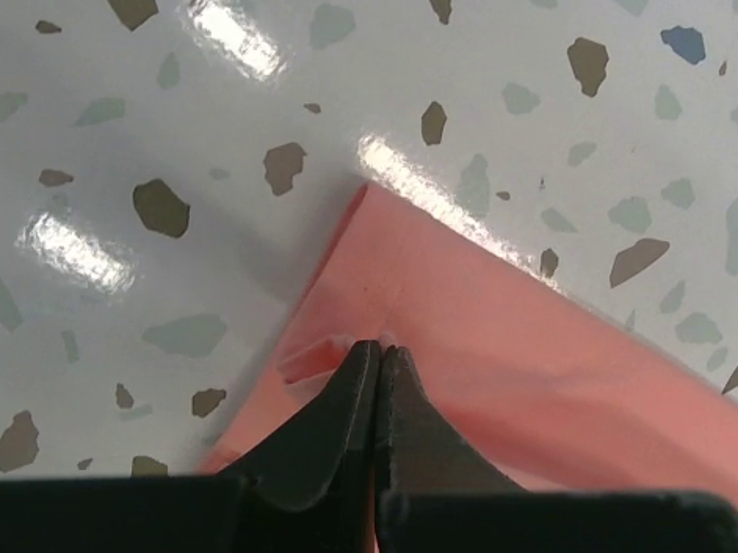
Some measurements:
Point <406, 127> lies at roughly 196 millimetres from the camera.
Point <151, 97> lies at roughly 182 millimetres from the camera.
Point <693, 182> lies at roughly 217 millimetres from the camera.
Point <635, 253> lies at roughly 220 millimetres from the camera.
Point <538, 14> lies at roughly 194 millimetres from the camera.
